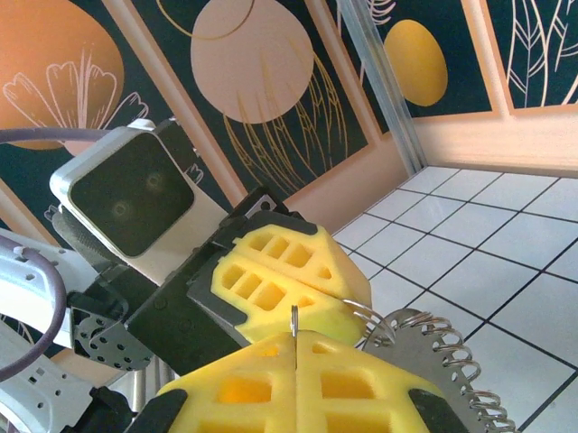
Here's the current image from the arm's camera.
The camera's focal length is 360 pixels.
Hey, which is nearer the camera, the spot at pixel (65, 336) or the spot at pixel (266, 157)?
The spot at pixel (65, 336).
Hey, which is nearer the camera, the spot at pixel (351, 74) or the spot at pixel (170, 18)?
The spot at pixel (170, 18).
what depth is the spot at pixel (291, 186) at
(in cm)
Approximately 79.4 cm.
Kindly provide the distance between the spot at pixel (351, 74) and the spot at pixel (65, 336). (in cm)
Approximately 74.1 cm.
Find the distance between the spot at pixel (248, 144) and the camera. (in cm)
Approximately 74.6 cm.
What is the depth value of the spot at pixel (285, 41) (cm)?
Approximately 73.4 cm.
